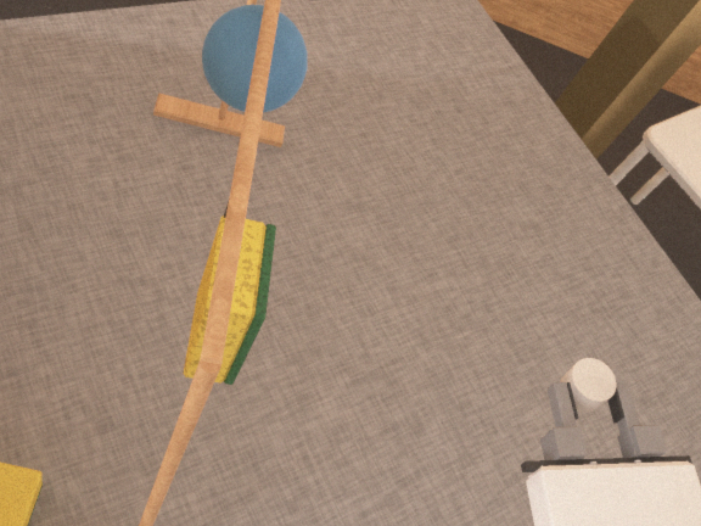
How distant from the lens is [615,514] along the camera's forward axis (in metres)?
0.522

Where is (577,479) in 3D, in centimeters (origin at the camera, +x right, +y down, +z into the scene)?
(15.5, 14.8, 53.0)

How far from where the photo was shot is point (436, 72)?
44.90 inches

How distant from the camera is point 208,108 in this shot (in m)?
0.951

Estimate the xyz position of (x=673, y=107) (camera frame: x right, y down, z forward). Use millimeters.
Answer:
(1138, -548, 2717)

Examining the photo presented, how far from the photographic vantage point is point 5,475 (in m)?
0.642

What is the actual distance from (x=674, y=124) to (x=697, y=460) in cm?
117.3

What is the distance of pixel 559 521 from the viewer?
512 mm

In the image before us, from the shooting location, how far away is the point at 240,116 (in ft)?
3.151

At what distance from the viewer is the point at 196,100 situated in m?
0.967

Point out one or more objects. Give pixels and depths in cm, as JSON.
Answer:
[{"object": "ball", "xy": [239, 54], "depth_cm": 45.6}, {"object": "cylinder", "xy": [590, 384], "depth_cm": 57.3}, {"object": "sponge", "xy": [242, 303], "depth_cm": 42.2}]

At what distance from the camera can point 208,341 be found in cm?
32.4
